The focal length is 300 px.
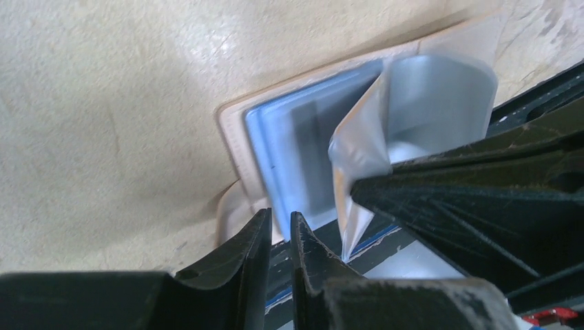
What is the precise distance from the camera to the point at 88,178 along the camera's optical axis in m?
0.111

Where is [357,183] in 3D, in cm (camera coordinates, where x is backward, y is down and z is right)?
(-14.2, 0.8, 2.9)

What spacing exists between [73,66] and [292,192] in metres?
0.112

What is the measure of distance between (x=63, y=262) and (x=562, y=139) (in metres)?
0.203

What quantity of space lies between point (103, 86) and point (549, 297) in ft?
0.587

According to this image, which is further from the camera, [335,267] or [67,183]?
[67,183]

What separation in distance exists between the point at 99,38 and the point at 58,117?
30 mm

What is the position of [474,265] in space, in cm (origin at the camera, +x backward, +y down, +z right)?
(-13.0, 4.4, 7.9)

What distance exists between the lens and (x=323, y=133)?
0.155 meters

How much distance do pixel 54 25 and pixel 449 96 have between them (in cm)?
17.0

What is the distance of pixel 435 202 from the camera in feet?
0.410

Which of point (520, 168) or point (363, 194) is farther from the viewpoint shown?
point (363, 194)

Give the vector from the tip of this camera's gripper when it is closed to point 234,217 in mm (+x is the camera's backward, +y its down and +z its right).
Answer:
(-10, 2, -25)

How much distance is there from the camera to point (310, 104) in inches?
5.58

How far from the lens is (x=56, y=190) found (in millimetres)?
108

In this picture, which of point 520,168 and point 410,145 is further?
point 410,145

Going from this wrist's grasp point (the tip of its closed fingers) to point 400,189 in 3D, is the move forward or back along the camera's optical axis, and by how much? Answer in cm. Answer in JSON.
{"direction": "back", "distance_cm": 2.0}

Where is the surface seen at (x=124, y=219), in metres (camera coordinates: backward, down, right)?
(-0.129, 0.023, -0.076)

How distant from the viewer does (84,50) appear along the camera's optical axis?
89 mm

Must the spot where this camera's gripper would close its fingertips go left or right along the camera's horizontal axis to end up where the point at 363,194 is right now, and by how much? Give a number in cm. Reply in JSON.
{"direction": "right", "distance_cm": 4.0}

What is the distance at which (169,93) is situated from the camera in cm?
10.9

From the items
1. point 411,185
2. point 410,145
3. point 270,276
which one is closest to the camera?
point 411,185

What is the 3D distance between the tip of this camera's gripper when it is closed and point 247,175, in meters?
0.026

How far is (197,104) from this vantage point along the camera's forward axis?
117 mm

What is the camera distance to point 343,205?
0.492 ft

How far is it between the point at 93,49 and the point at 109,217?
0.070m

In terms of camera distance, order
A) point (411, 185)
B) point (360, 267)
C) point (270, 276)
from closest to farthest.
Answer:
point (411, 185)
point (270, 276)
point (360, 267)
